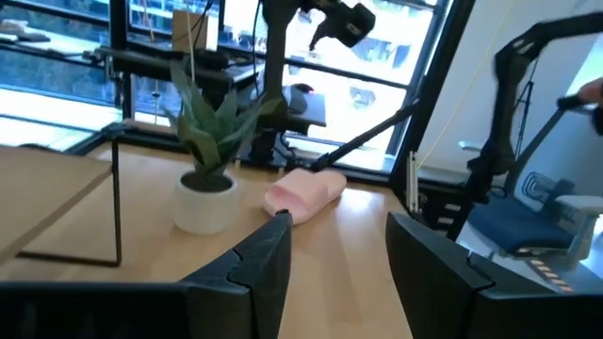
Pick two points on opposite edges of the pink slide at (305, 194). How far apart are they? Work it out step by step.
Real size ≈ 9.8 cm
Edges: (289, 172), (318, 210)
Size in pixels = √((318 - 289)² + (210 - 172)²) = 48 px
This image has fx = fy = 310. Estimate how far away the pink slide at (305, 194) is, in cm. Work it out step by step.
Depth = focal length × real size / size in pixels = 310 × 9.8 / 48 = 63.3 cm
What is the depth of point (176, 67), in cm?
45.2
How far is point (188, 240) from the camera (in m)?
0.461
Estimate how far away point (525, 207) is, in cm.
163.1
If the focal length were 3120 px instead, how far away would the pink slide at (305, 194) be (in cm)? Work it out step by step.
Depth = focal length × real size / size in pixels = 3120 × 9.8 / 48 = 637.0 cm
